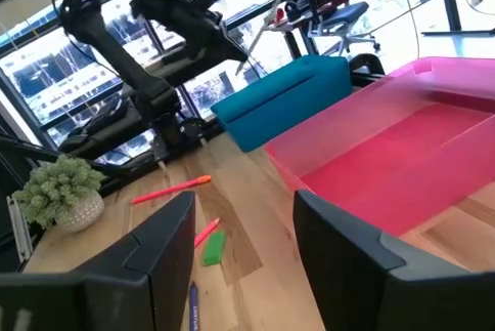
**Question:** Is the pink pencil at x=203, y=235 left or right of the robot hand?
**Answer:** left

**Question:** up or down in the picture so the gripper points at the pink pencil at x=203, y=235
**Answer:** down

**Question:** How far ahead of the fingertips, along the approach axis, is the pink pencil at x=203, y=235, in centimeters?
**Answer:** 28.5 cm

